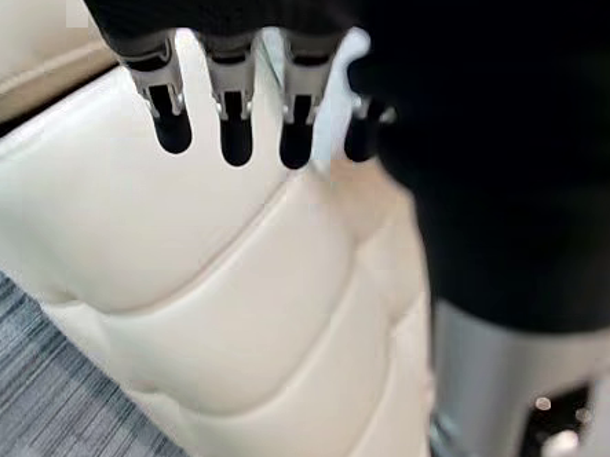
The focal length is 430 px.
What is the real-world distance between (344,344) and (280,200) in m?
0.254

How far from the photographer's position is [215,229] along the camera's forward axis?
1.584 ft

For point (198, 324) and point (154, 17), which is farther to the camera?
point (198, 324)

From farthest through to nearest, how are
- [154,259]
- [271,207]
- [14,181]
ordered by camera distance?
[271,207] > [154,259] > [14,181]

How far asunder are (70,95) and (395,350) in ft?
2.104

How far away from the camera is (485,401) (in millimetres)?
79

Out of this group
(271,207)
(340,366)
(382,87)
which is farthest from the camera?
(340,366)

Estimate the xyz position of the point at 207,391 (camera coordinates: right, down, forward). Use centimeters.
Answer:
(-12.1, 20.3, 53.6)

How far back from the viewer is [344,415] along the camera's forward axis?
0.663m

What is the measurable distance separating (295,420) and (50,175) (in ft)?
1.460

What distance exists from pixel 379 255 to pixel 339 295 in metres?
0.143

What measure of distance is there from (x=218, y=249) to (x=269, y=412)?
0.248 meters

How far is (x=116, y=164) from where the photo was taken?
40.5cm

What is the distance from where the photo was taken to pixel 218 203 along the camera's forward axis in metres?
0.485

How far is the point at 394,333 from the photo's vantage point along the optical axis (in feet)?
2.569

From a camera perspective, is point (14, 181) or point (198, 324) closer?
point (14, 181)

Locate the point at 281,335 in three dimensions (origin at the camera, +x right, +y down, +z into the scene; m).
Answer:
(-0.030, 0.140, 0.562)

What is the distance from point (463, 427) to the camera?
0.085m

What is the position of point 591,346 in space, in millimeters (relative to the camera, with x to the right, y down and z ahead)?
(45, 19, 69)

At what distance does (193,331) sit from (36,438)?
0.412m

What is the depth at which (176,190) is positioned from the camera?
1.468 ft

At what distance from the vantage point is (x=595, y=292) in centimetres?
6.2

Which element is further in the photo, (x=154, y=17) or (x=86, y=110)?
(x=86, y=110)
